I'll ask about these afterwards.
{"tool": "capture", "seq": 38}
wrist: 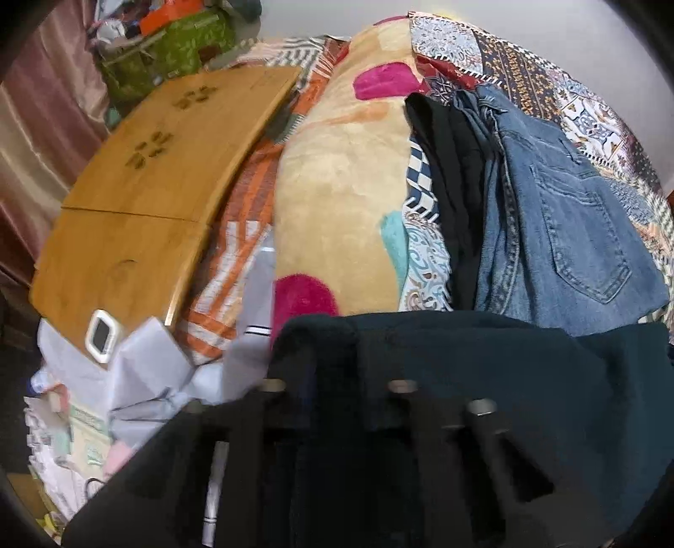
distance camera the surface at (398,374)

Maybe 8.4cm.

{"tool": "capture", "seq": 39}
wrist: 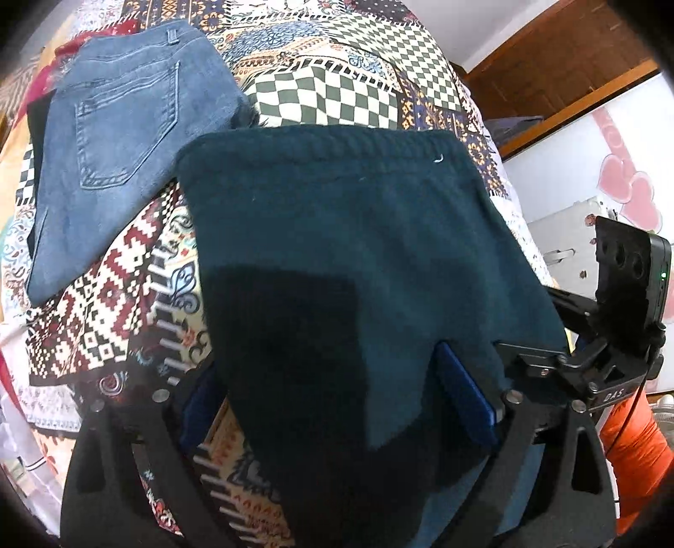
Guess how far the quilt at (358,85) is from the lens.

The quilt at (358,85) sits about 18.3cm away.

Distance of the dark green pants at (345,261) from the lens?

I'd estimate 10.5cm.

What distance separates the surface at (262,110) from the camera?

The depth is 13.3cm.

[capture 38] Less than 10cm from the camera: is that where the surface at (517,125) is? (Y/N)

N.

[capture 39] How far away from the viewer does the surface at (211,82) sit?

Somewhere near 13.7cm.

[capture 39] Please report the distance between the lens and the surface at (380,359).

10.0cm, roughly.

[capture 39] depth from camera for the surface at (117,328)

Its depth is about 11.8cm.

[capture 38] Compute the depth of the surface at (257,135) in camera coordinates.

About 26.7cm.

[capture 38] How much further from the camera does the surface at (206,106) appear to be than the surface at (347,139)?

6.8cm.

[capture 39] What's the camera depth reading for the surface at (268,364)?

The camera is 8.9cm from the surface at (268,364).

